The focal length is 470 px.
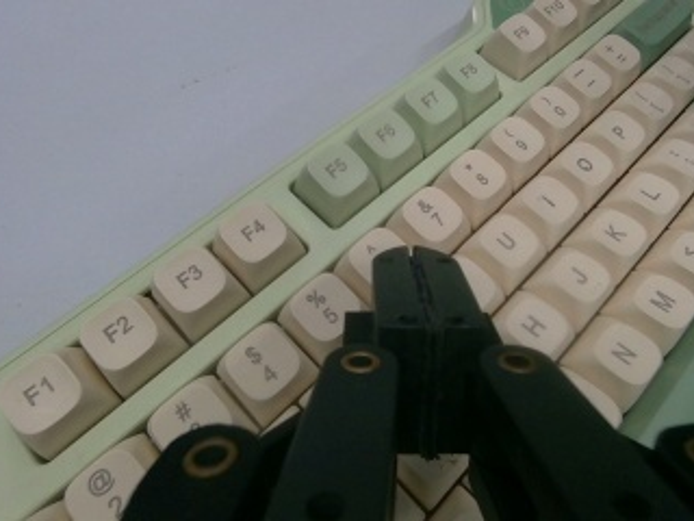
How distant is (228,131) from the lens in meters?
0.18

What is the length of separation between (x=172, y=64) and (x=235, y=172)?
7.0 centimetres

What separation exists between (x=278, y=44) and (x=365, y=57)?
0.130ft

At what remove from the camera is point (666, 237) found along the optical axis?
0.12m

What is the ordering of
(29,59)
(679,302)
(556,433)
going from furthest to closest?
(29,59), (679,302), (556,433)

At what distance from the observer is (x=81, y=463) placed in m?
0.10

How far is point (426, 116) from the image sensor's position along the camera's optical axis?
0.431 feet

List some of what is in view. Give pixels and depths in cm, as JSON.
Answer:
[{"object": "keyboard", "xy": [575, 196], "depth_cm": 12.4}]

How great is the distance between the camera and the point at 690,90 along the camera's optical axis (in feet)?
0.48

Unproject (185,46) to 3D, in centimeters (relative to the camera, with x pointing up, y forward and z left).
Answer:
(9.5, 20.9, 7.2)

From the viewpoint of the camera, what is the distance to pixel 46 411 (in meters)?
0.09

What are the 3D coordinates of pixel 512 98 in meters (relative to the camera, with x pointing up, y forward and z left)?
(0.051, 0.146, -0.052)

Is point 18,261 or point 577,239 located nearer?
point 577,239

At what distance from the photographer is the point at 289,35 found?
211mm

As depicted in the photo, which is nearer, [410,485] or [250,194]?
[410,485]

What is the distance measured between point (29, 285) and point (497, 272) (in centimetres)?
14.3

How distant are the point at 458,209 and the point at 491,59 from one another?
0.07 meters

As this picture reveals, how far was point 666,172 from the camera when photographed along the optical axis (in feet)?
0.42
